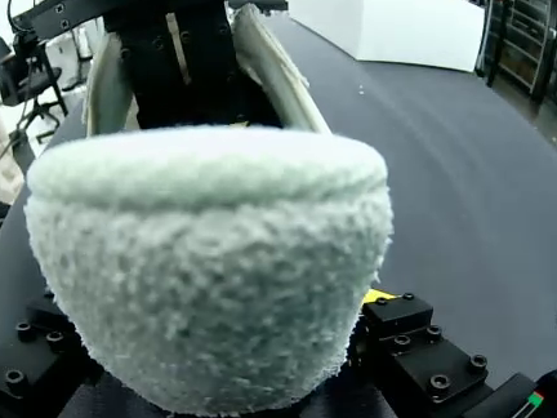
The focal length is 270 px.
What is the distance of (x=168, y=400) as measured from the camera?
0.055 meters

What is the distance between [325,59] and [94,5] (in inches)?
13.78

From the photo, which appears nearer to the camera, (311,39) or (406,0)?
(406,0)

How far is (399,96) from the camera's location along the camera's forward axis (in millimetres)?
285

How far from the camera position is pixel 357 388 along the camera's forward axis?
99 mm

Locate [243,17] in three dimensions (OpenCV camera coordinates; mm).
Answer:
(-11, -76, 89)

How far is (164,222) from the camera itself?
0.128ft

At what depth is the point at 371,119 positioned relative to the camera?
0.790 feet

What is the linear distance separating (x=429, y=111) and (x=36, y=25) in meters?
0.345

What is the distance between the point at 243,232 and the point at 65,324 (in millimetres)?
62

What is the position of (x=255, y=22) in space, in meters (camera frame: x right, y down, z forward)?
(-0.006, -0.072, 0.088)

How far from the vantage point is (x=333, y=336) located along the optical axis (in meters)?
0.059

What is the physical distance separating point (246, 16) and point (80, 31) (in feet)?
7.639

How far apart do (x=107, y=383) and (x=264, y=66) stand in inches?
6.04

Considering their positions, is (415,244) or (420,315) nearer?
(420,315)

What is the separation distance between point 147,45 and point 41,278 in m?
0.146

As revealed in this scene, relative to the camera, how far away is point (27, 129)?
1.516 m

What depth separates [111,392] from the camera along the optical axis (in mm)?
85

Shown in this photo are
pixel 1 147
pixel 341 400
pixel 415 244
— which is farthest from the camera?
pixel 1 147

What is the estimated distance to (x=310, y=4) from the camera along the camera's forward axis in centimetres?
45.0

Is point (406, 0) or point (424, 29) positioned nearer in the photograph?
point (406, 0)

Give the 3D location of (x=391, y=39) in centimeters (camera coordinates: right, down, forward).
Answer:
(18.8, -25.2, 33.9)

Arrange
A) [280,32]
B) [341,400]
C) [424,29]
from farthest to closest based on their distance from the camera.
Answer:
[280,32] > [424,29] > [341,400]
